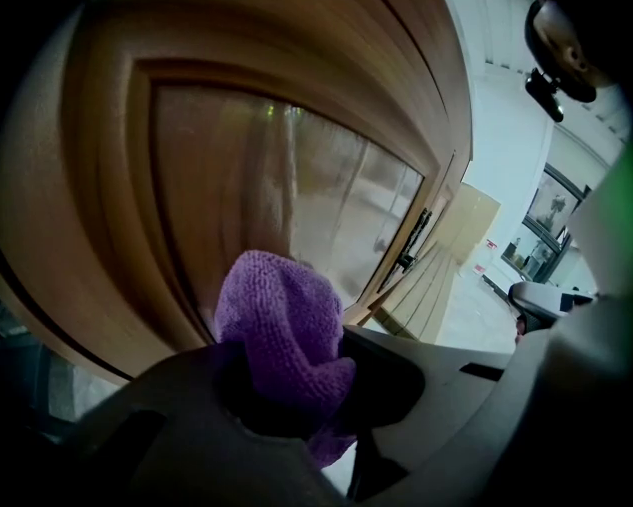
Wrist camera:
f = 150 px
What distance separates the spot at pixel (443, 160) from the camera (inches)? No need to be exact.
4 inches
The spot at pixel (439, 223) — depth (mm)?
329 millimeters
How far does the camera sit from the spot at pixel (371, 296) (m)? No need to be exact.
0.22 meters
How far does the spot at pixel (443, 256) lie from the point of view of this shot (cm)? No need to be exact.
137 centimeters
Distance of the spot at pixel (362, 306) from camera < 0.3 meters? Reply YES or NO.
YES
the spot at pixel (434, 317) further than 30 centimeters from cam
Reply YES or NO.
YES
